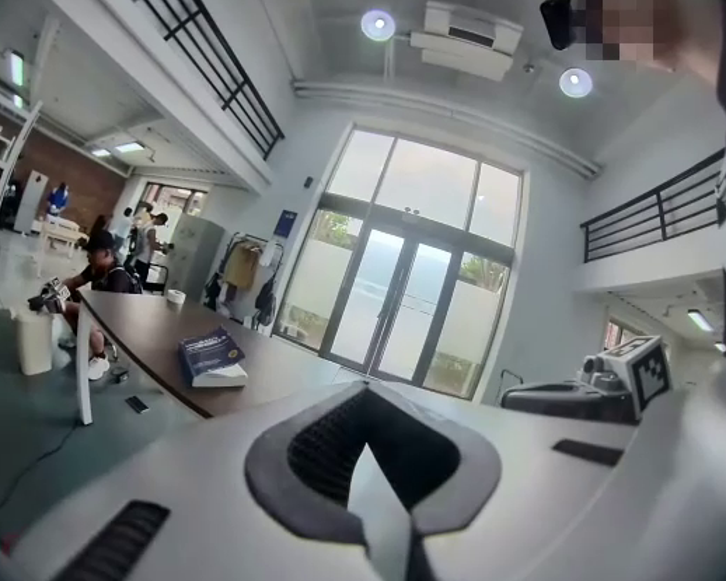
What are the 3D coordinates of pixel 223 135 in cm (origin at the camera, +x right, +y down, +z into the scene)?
(-190.1, -208.8, 213.8)

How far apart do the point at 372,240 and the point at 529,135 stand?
3456 millimetres

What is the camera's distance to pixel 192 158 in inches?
119.02

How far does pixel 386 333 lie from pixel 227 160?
3.568m

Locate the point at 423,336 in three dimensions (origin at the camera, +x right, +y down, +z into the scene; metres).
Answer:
(0.961, 0.738, 3.264)

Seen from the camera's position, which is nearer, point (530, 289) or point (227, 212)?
point (530, 289)

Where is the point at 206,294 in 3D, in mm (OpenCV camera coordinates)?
(-2538, 96, 2997)

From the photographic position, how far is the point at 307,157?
11.141 feet

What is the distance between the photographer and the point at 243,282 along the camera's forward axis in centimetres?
308.6

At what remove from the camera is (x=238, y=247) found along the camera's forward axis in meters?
2.894

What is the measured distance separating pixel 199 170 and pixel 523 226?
6.479m

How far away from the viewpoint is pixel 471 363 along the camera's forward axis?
3158 millimetres

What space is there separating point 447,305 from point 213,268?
4.121m

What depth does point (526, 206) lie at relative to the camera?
9.796ft

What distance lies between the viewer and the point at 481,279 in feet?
10.627

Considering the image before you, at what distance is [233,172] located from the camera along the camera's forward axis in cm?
272.0

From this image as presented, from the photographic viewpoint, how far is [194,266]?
2.998 metres

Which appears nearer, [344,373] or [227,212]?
[344,373]

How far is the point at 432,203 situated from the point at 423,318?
1.975 meters

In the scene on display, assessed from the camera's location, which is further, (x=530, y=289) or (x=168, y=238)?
(x=168, y=238)

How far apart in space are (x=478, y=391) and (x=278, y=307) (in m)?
3.516
